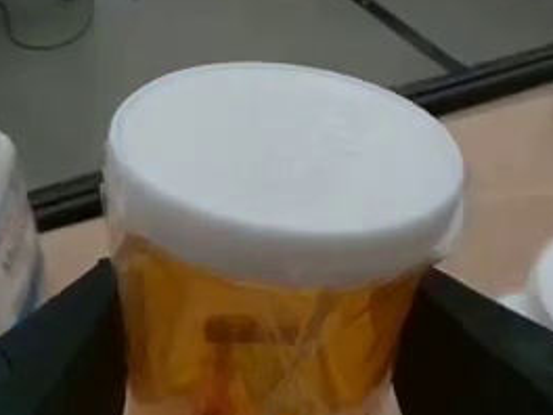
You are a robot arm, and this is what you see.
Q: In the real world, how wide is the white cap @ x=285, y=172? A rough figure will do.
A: 0.04 meters
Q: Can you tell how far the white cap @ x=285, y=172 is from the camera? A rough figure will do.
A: 0.08 meters
